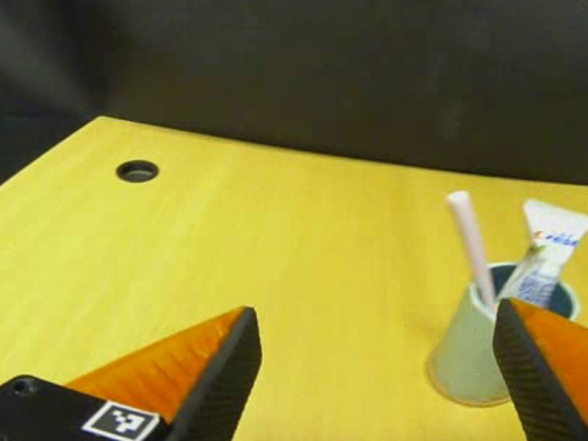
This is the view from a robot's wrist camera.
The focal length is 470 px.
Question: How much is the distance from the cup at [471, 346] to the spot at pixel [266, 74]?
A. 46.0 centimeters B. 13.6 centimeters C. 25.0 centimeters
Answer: A

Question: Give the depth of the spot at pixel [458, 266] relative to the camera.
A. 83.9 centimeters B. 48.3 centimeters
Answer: B

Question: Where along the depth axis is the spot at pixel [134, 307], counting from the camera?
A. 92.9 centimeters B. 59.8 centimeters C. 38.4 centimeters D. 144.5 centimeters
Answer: C

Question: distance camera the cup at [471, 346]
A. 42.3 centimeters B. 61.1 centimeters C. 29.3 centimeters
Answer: C

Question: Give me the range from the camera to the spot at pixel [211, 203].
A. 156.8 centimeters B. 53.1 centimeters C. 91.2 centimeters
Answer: B

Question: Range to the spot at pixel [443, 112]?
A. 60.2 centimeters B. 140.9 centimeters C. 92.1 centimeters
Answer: A

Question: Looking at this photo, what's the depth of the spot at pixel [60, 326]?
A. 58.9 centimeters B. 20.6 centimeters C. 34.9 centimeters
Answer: C

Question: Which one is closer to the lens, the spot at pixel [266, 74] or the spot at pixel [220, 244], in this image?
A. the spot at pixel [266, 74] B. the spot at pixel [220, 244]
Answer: B

